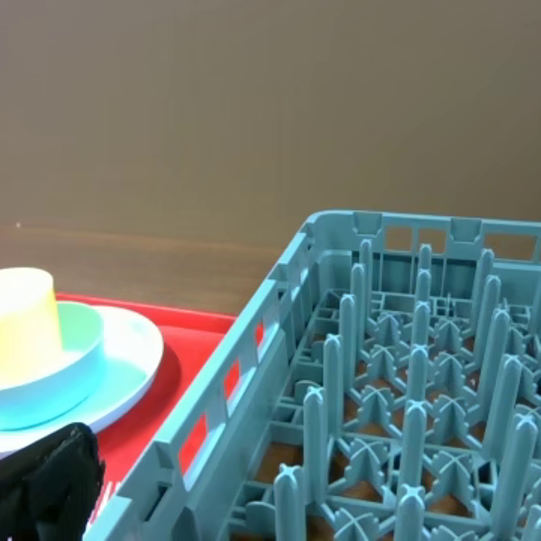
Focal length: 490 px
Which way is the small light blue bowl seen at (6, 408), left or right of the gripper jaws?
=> From what I can see, left.
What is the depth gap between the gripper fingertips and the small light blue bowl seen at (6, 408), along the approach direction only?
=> About 178 millimeters along the axis.
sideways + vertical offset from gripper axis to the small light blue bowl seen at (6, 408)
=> It's 214 millimeters left and 144 millimeters down in the gripper's frame.
